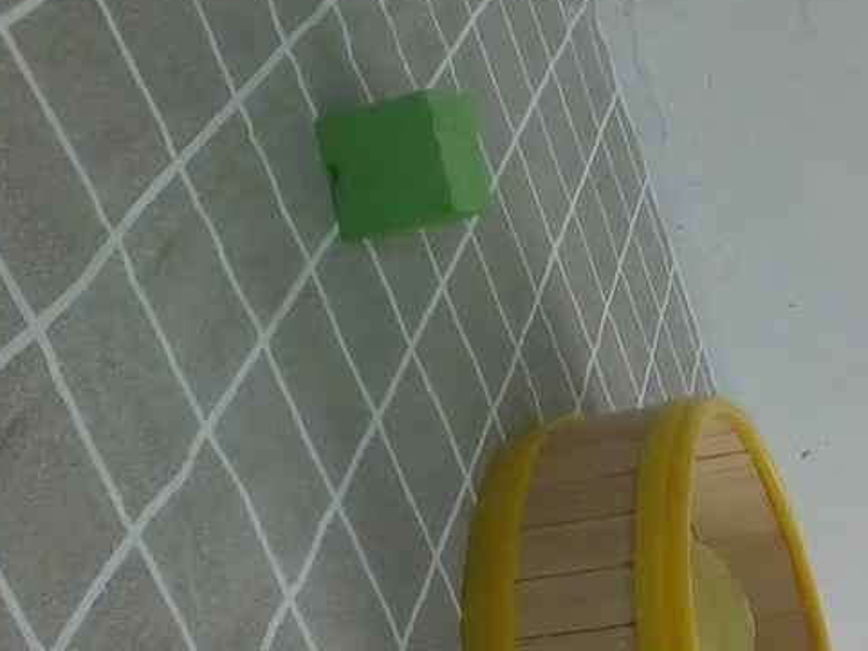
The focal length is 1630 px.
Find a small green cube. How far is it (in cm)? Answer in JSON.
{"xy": [406, 159], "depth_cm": 44.3}
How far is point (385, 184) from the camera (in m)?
0.447
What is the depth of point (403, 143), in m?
0.443
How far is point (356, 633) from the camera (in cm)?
39.8
